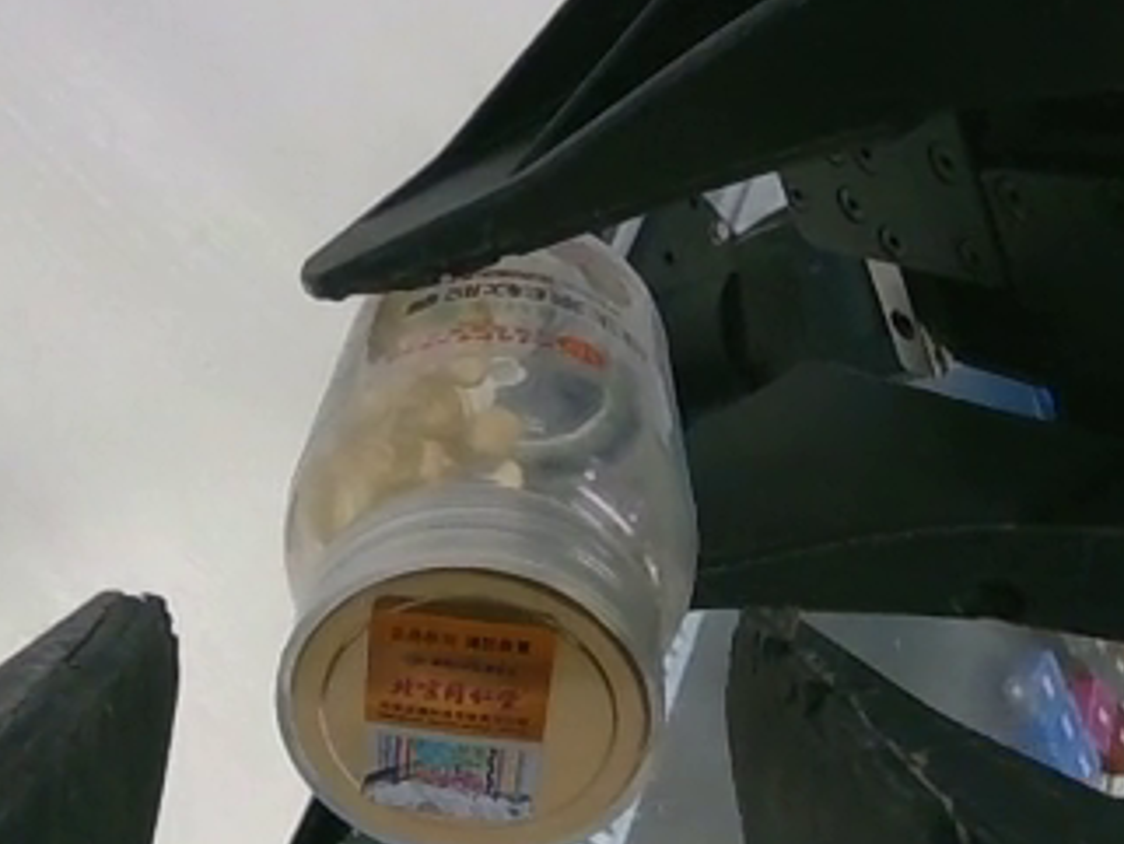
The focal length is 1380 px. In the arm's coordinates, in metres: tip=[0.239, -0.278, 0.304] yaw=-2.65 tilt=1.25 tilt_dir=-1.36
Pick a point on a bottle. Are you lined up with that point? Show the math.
Bottle: pixel (491, 530)
Where the gripper would land, going straight down: (445, 616)
Error right in the picture ~ -0.007 m (measured in the arm's xy plane; from this camera angle, the point appears right of the landing spot)
Error up in the picture ~ 0.006 m
Picture right, in the arm's axes = (cos(yaw), sin(yaw)) = (cos(-2.65), sin(-2.65)) = (-0.882, -0.472)
Picture up, in the arm's axes = (-sin(yaw), cos(yaw)) = (0.472, -0.882)
Move = error right * picture right + error up * picture up = -0.007 * (-0.882, -0.472) + 0.006 * (0.472, -0.882) = (0.009, -0.002) m
New position = tip + move = (0.239, -0.278) + (0.009, -0.002) = (0.248, -0.280) m
Length of the move = sqrt(0.009**2 + (-0.002)**2) = 0.009 m
Lined up (within 0.02 m)? 0.009 < 0.02, so yes
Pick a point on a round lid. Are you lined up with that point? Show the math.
Round lid: pixel (460, 712)
Where the gripper would land, going straight down: (445, 616)
Error right in the picture ~ -0.004 m
Error up in the picture ~ -0.012 m
Picture right, in the arm's axes = (cos(yaw), sin(yaw)) = (cos(-2.65), sin(-2.65)) = (-0.882, -0.472)
Picture up, in the arm's axes = (-sin(yaw), cos(yaw)) = (0.472, -0.882)
Move = error right * picture right + error up * picture up = -0.004 * (-0.882, -0.472) + (-0.012) * (0.472, -0.882) = (-0.002, 0.012) m
New position = tip + move = (0.239, -0.278) + (-0.002, 0.012) = (0.237, -0.266) m
Length of the move = sqrt((-0.002)**2 + 0.012**2) = 0.012 m
Lined up (within 0.02 m)? 0.012 < 0.02, so yes
